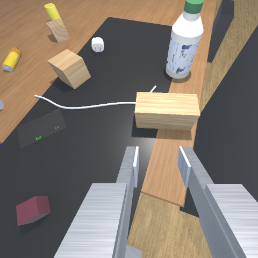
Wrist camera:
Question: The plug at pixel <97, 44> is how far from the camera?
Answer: 37.6 centimetres

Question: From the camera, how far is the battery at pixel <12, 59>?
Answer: 38.4 centimetres

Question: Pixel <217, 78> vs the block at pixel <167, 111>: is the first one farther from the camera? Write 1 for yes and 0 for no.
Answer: 1

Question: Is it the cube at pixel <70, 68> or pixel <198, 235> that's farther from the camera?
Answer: pixel <198, 235>

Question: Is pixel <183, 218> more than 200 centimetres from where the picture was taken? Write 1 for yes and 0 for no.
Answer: 0

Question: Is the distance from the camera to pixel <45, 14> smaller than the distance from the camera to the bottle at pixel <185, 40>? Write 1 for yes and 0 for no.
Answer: 0

